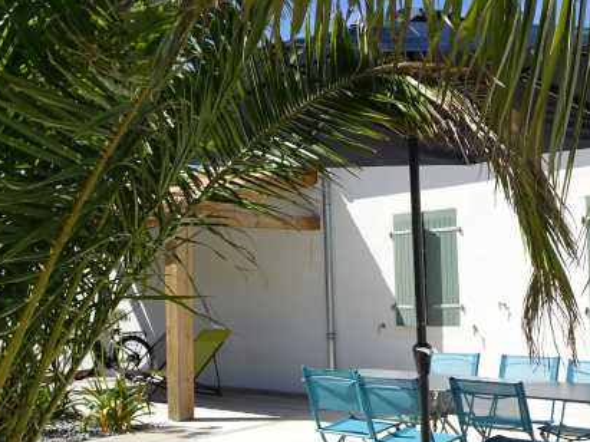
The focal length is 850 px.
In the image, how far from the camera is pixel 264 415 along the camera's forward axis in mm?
9602

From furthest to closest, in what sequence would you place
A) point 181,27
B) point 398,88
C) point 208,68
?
point 398,88
point 208,68
point 181,27

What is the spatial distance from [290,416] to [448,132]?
21.1 ft

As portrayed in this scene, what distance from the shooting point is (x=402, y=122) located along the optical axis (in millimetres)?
3325

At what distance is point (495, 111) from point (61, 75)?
3.61 feet

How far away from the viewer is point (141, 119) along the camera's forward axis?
1.77 m

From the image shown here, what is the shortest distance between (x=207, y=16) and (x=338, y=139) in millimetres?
1072

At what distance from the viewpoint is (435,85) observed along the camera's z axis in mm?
3416

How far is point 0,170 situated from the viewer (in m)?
2.02

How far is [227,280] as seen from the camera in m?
12.7

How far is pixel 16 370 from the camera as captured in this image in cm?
210

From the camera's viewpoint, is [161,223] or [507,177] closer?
[161,223]

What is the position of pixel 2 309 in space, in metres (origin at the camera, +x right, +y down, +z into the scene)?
(-0.68, 0.21, 2.01)

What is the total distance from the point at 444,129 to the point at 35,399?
1.98 meters

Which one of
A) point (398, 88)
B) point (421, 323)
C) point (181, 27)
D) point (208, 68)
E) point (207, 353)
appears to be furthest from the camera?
point (207, 353)

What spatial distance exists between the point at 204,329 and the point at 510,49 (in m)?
11.4

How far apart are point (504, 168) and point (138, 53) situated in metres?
1.87

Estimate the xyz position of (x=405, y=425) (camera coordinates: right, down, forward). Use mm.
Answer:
(758, 1401, 5740)

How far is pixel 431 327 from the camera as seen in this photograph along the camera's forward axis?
9.77 meters

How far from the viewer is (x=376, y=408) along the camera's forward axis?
5.30 metres

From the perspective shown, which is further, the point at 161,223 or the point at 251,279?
the point at 251,279

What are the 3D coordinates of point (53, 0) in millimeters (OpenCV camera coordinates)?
(-512, -469, 1861)

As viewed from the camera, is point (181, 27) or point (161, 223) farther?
point (161, 223)
